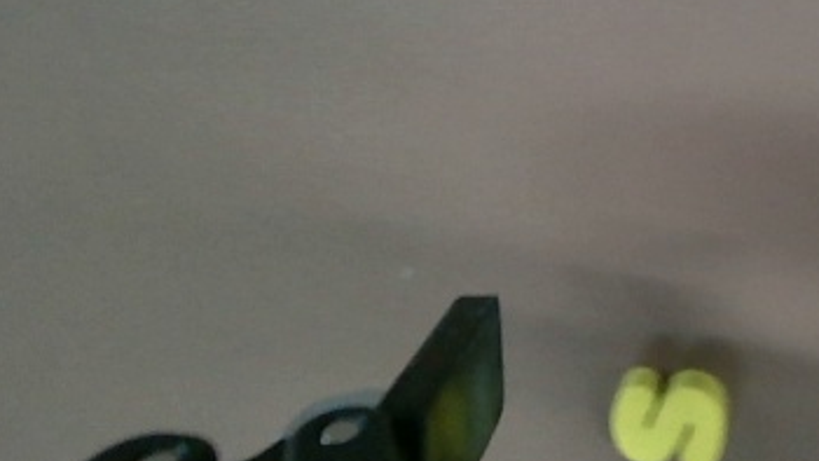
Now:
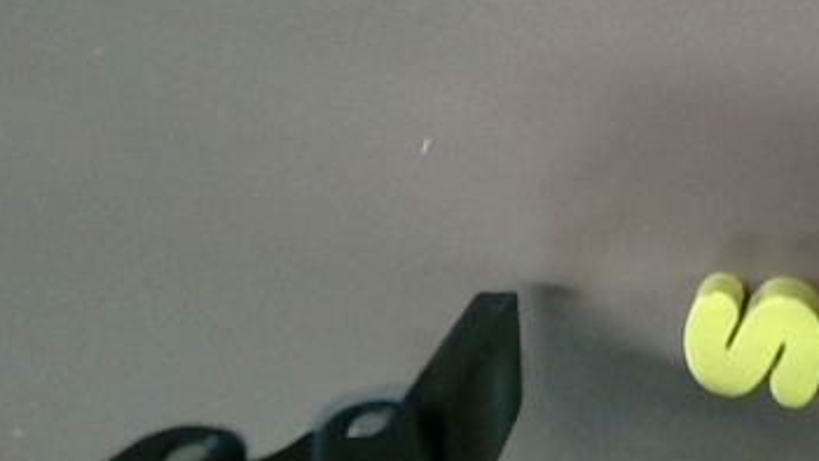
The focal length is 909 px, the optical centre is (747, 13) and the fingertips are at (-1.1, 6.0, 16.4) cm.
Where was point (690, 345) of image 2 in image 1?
[614, 420]
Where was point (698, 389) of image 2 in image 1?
[625, 459]
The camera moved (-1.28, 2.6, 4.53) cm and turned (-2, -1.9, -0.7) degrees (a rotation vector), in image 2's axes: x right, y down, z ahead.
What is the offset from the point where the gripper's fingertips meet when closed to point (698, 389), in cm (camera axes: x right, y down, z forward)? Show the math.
Match in image 1: (625, 459)
Lens distortion: small
Without the rotation = (625, 459) rotated by (2, 1.9, 0.7) degrees = (652, 417)
Shift in x = 652 - 698 = -46 px
Pixels from centre = 652 - 747 = -95 px
Depth = (focal length * move right - pixels from centre * move ahead) / shift = (909 * (-1.28) - (-95) * 4.53) / (-46) = (-1163.52 - (-430.35)) / (-46) = -733.17 / (-46) = 15.9 cm
Right of the camera = (x - centre x) * depth / focal length = (698 - 747) * 15.9 / 909 = -0.9 cm
Down from the camera = (y - centre y) * depth / focal length = (389 - 13) * 15.9 / 909 = 6.6 cm
From the fingertips = (right, down, depth) - fingertips = (-0.9, 6.6, 15.9) - (-1.1, 6.0, 16.4) = (0.2, 0.6, -0.5) cm
Between the fingers? yes
